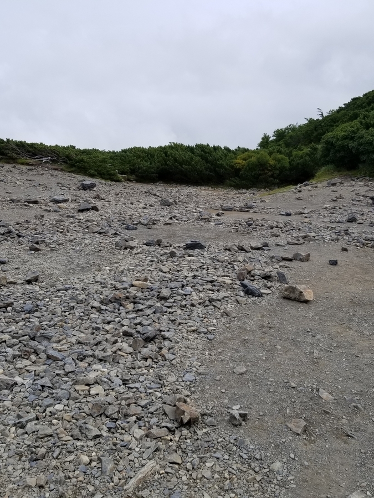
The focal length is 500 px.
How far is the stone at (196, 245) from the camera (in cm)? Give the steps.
Endpoints: (184, 246), (206, 246)
Real span ~ 35.2 cm
Span in pixels = 206 - 184 = 22 px
Distance from the camera = focal length * real span / span in pixels = 500 * 35.2 / 22 = 800.0 cm
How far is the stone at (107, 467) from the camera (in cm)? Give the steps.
Endpoints: (107, 457), (107, 476)
Real span ~ 9.4 cm
Span in pixels = 476 - 457 = 19 px
Distance from the camera = focal length * real span / span in pixels = 500 * 9.4 / 19 = 247.4 cm
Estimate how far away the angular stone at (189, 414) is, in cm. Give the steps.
Endpoints: (175, 413), (199, 413)
Real span ~ 14.8 cm
Span in pixels = 199 - 175 = 24 px
Distance from the camera = focal length * real span / span in pixels = 500 * 14.8 / 24 = 308.3 cm
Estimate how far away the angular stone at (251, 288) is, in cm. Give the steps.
Endpoints: (240, 282), (262, 296)
Real span ~ 33.4 cm
Span in pixels = sqrt((262 - 240)**2 + (296 - 282)**2) = 26 px
Distance from the camera = focal length * real span / span in pixels = 500 * 33.4 / 26 = 642.3 cm
